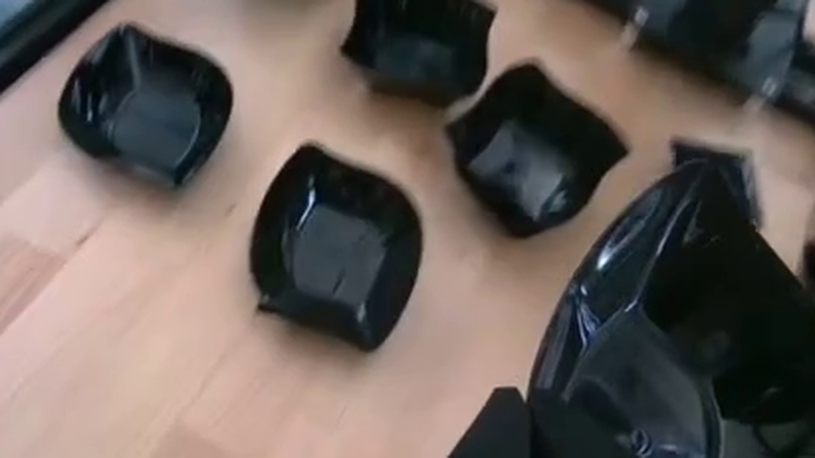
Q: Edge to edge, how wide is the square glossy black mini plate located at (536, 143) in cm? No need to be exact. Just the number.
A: 10
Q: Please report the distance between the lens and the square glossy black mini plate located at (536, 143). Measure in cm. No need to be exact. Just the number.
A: 43
